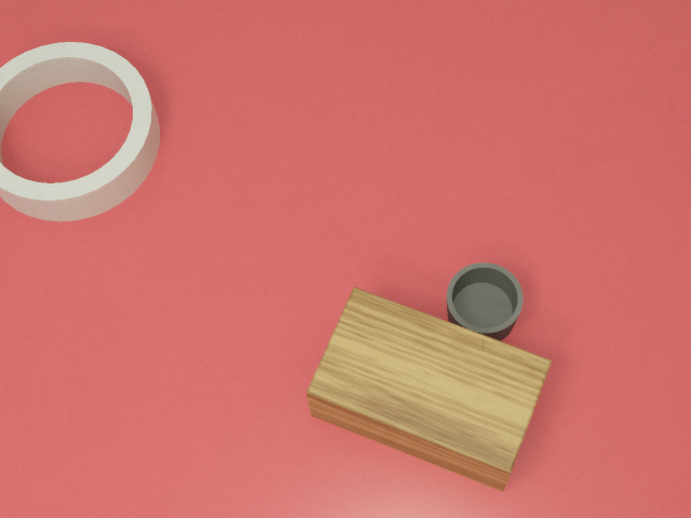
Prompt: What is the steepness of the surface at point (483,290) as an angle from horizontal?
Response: ~0 degrees

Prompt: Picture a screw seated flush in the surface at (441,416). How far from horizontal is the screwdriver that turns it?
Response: ~90 degrees

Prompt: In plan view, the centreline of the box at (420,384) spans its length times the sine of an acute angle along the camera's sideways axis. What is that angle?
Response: ~63 degrees

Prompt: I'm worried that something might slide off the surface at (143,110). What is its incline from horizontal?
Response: ~0 degrees

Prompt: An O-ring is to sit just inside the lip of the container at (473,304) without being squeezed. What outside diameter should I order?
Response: ~3.1 centimeters

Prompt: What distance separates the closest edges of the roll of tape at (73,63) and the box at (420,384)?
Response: ~13.6 centimeters

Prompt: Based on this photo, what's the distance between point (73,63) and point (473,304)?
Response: ~24.9 centimeters

